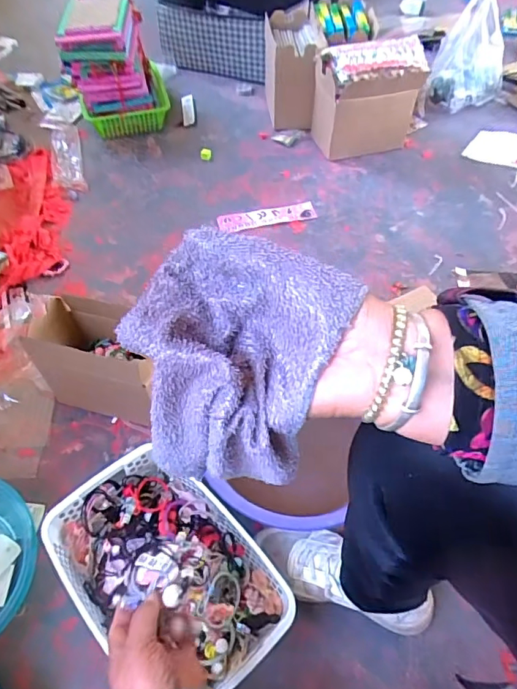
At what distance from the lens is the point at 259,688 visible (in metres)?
0.590

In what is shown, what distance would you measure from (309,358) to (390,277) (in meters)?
0.834

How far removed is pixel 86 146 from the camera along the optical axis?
1365mm

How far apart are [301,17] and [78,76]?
0.672 m

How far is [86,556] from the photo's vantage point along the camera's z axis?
0.641 m

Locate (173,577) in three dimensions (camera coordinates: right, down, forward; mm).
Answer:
(-81, 220, 460)

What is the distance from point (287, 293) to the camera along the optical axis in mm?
251

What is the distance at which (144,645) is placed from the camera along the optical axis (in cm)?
40.3

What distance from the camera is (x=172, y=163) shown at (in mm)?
1315

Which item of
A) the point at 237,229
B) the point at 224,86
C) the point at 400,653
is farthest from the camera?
the point at 224,86

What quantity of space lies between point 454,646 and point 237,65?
1677mm

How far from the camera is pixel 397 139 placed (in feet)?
4.676

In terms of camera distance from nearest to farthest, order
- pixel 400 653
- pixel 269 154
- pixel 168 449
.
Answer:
pixel 168 449
pixel 400 653
pixel 269 154

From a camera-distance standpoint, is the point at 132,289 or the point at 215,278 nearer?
the point at 215,278

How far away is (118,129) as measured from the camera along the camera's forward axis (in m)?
1.375

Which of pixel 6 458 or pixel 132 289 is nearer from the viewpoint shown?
pixel 6 458

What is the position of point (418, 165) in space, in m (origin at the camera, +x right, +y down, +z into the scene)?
(0.428, -0.481, 1.286)

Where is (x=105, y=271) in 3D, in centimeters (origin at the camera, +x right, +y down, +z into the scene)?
(-33.7, -16.2, 105.3)

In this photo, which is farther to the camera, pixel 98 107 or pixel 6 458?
pixel 98 107

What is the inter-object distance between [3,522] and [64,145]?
105.9cm

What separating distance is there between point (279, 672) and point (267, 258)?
1.864 ft

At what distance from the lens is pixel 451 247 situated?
1.076 metres

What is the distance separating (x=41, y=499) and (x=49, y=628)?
0.594ft
